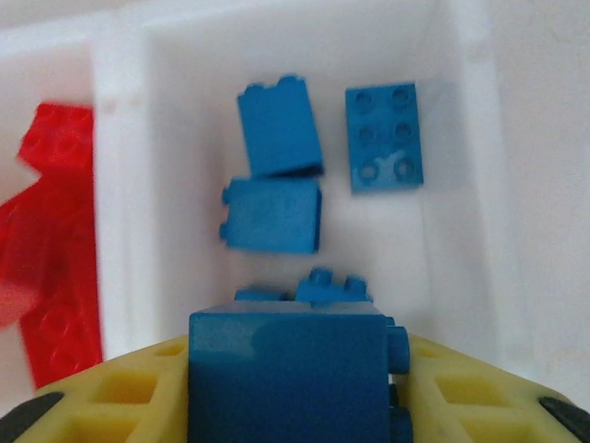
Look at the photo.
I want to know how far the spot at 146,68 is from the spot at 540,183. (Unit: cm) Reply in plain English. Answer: The spot at 540,183 lies at a distance from the spot at 146,68 of about 17.8 cm.
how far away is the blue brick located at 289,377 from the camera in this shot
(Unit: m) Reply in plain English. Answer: From the lens, the blue brick located at 289,377 is about 0.072 m away.
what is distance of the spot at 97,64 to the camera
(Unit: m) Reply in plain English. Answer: The spot at 97,64 has a depth from the camera of 0.130 m.
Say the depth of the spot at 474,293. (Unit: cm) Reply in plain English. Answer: The camera sees the spot at 474,293 at a depth of 12.1 cm.
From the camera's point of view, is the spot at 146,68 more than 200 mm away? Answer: No.
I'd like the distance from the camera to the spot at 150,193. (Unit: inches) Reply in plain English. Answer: The distance between the lens and the spot at 150,193 is 4.9 in.
